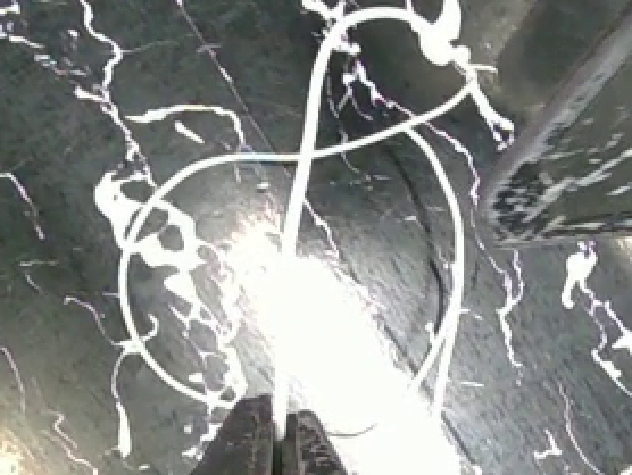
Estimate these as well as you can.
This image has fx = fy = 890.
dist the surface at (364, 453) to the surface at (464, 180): 229 millimetres
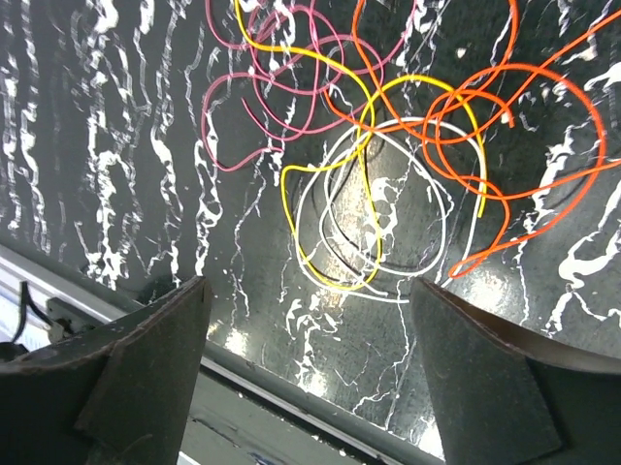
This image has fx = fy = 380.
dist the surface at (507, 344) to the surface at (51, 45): 497 millimetres
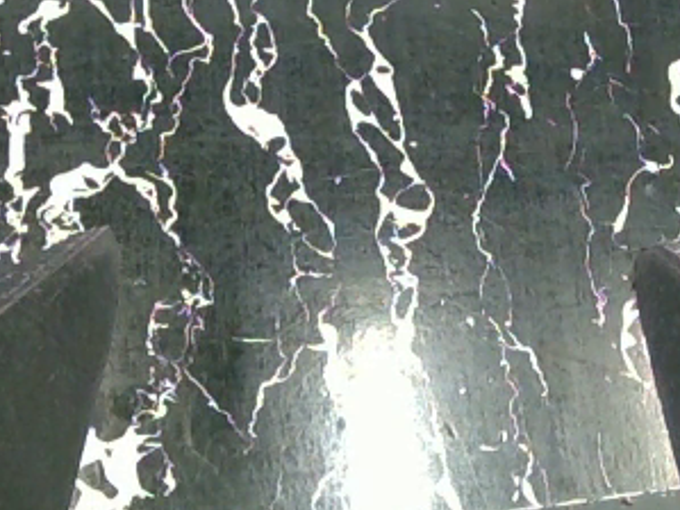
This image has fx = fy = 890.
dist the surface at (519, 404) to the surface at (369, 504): 78 millimetres
